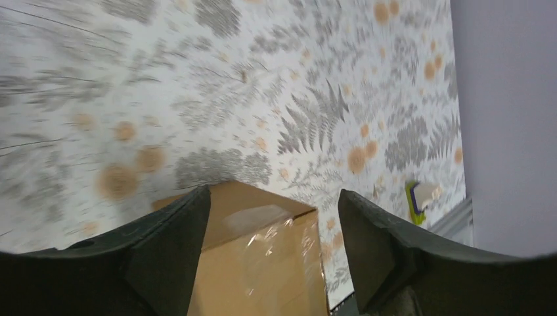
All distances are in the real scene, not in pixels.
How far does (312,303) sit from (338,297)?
28.7 cm

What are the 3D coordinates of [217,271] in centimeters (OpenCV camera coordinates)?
(-4.4, 7.7, 19.8)

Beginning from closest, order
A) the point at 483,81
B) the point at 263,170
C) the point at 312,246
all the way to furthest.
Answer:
the point at 312,246
the point at 263,170
the point at 483,81

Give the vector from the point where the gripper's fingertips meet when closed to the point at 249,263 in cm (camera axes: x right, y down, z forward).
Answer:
(-2.0, 5.8, 6.3)

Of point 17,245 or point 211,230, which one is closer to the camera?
point 211,230

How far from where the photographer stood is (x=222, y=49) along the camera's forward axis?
0.350 metres

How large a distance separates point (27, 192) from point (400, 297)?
12.82 inches

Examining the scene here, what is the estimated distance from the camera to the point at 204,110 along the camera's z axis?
345 mm

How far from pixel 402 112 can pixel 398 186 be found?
0.149 meters

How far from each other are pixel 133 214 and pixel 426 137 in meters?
0.579

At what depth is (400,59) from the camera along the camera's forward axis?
0.541 metres

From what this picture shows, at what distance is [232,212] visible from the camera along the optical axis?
0.254 meters

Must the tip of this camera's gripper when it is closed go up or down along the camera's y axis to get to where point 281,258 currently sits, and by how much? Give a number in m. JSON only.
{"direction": "down", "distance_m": 0.060}

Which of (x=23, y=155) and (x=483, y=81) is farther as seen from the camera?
(x=483, y=81)

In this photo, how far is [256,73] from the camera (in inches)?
14.88

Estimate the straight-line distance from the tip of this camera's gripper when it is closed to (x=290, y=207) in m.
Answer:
0.100

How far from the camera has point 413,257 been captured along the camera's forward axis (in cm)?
7.0

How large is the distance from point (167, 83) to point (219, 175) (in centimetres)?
12.5

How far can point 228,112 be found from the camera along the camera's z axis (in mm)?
362

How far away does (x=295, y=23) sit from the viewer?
0.405m

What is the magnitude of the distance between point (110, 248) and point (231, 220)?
0.167 metres

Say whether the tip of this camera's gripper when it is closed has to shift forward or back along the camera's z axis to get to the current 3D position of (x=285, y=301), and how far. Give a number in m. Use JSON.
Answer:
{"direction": "forward", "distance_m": 0.085}

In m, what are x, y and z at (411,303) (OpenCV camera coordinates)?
(0.033, 0.036, 0.071)

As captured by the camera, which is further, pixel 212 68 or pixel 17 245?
pixel 212 68

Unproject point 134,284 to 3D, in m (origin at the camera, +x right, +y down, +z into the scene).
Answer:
(-0.037, 0.031, 0.072)

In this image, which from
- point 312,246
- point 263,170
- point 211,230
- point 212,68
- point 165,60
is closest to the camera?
point 211,230

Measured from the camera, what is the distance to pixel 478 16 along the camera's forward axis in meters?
0.604
